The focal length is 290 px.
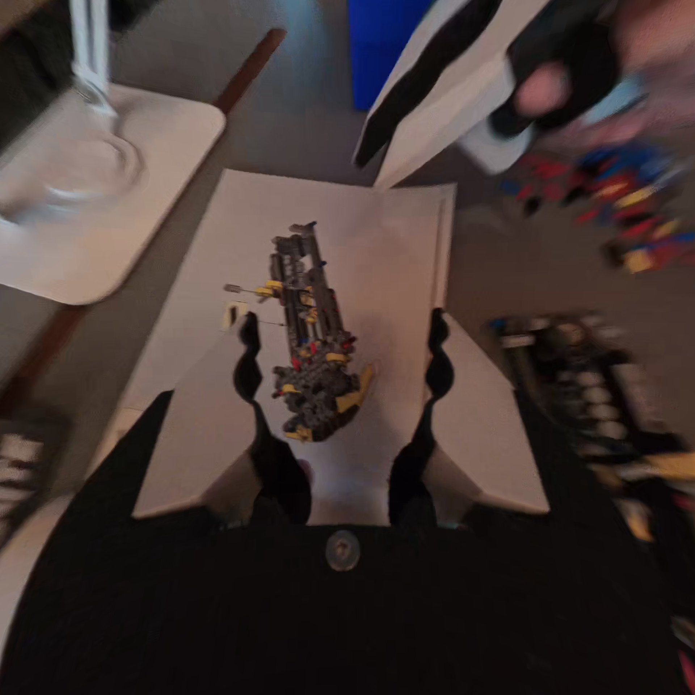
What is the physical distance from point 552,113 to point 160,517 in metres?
0.203

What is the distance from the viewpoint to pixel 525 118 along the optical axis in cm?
13.0

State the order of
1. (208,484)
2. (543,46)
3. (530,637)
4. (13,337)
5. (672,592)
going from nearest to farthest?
1. (530,637)
2. (208,484)
3. (543,46)
4. (672,592)
5. (13,337)

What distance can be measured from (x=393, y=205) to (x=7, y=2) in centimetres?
21.4

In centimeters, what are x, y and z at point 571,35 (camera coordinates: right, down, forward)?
(8.3, -11.6, 10.8)

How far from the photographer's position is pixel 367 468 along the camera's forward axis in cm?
16.6

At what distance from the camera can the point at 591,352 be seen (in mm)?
162

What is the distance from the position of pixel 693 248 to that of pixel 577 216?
0.083 m

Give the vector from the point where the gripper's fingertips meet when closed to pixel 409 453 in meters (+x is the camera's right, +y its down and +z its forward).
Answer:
(0.035, 0.075, 0.014)

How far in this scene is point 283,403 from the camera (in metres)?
0.180

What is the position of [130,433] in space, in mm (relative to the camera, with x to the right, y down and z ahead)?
(-56, 22, 75)

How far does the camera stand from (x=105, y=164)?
0.799 ft

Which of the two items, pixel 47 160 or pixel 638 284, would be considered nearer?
pixel 638 284

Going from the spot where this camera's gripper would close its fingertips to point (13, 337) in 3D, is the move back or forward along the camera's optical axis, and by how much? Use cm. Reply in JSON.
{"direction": "forward", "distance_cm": 5.0}

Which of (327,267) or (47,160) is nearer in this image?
(327,267)

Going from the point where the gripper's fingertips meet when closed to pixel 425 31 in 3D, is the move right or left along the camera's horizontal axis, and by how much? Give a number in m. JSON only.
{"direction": "right", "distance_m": 0.037}

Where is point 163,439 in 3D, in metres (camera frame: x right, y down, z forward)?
(-0.046, 0.023, 0.073)

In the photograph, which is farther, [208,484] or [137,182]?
[137,182]

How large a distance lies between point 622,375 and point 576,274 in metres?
0.104

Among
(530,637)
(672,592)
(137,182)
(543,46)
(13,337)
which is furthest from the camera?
(137,182)

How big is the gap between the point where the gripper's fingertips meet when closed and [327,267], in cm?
7.9

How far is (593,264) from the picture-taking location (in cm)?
21.4

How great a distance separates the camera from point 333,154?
0.259m

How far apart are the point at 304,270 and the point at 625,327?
22.3cm

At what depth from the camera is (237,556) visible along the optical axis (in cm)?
4.9

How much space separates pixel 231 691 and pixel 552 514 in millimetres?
61

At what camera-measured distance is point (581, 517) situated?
5.8 centimetres
